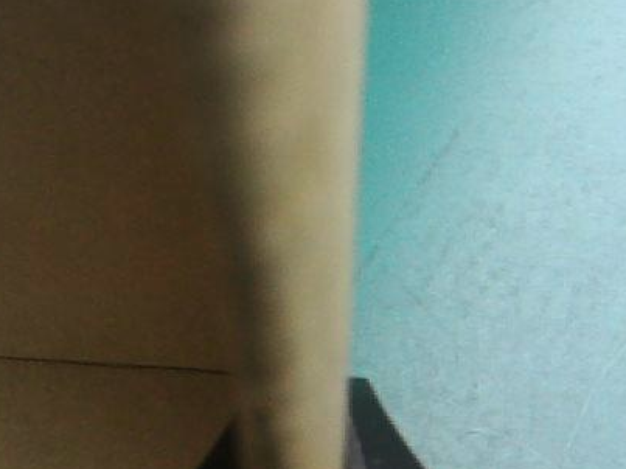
> Of point column 476, row 274 and point column 421, row 28, which one is farther from the camera?
Looks like point column 421, row 28.
> If I'm looking through this camera, how far away is point column 597, row 107?
I'd say 27 cm.
> How far does the camera sit from point column 521, row 10?
Around 30 cm.
> depth from camera for point column 615, row 112
I'd say 27 cm.
